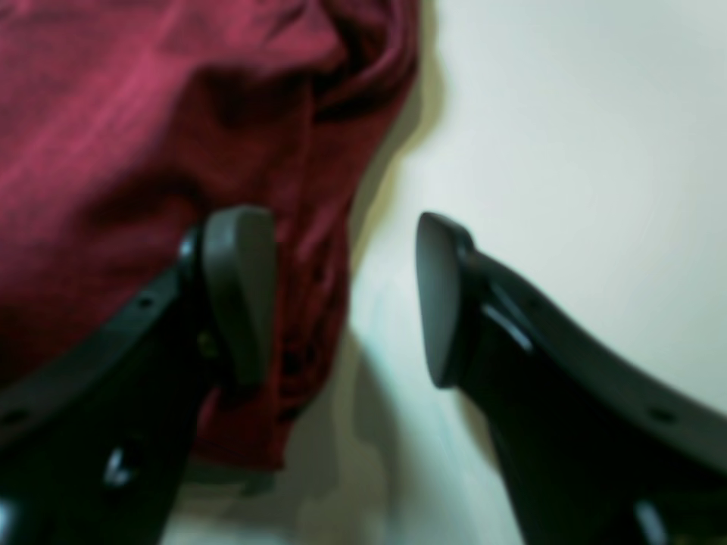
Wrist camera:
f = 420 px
What is the depth value of the spot at pixel (602, 306)?

~124 mm.

I need the actual distance from the spot at pixel (347, 249) to the spot at pixel (243, 502), not the on-screen one.

~84 mm.

Depth to the spot at pixel (243, 502), please.

~122 mm.

The spot at pixel (347, 249) or the spot at pixel (356, 25): which one is nearer the camera?

The spot at pixel (347, 249).

How far back from the lens is the spot at pixel (556, 188)?

~139 mm.

Camera-to-spot at pixel (634, 160) range?

~138 mm.

How far away does the spot at pixel (307, 456) sit from the point where this was shot?

~124 mm.

